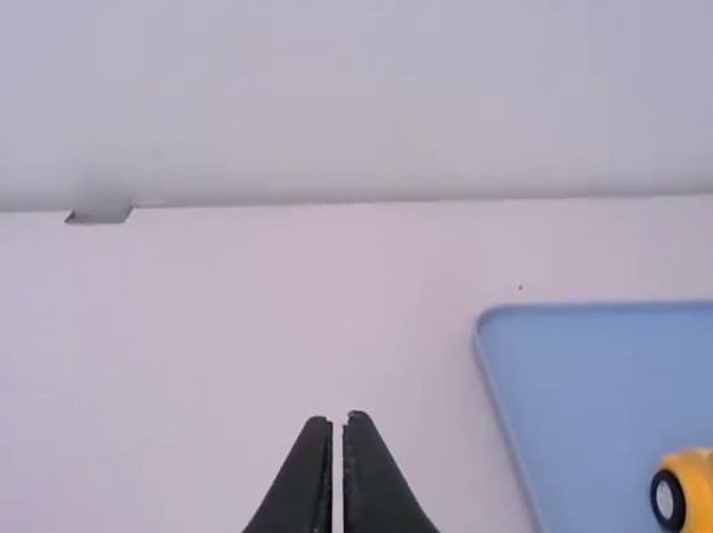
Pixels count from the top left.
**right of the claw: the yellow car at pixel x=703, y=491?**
Yes

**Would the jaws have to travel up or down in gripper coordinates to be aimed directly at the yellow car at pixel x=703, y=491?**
Down

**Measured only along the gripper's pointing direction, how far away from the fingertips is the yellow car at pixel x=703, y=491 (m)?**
0.103 m

